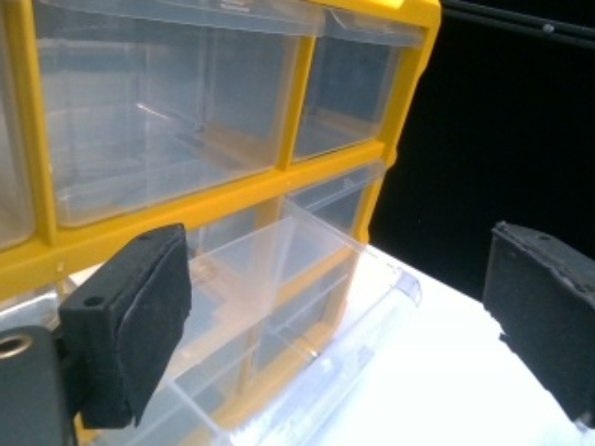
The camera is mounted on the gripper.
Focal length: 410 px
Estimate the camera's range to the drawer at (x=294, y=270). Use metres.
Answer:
About 0.232 m.
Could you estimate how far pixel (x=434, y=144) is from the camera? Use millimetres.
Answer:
Around 1174 mm.
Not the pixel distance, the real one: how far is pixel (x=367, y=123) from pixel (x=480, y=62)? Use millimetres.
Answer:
About 950 mm apart.
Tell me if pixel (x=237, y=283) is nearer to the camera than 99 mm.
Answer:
no
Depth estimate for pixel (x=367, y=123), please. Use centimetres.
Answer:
28.6 cm, roughly.
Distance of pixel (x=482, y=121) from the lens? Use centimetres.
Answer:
Around 108.7 cm.
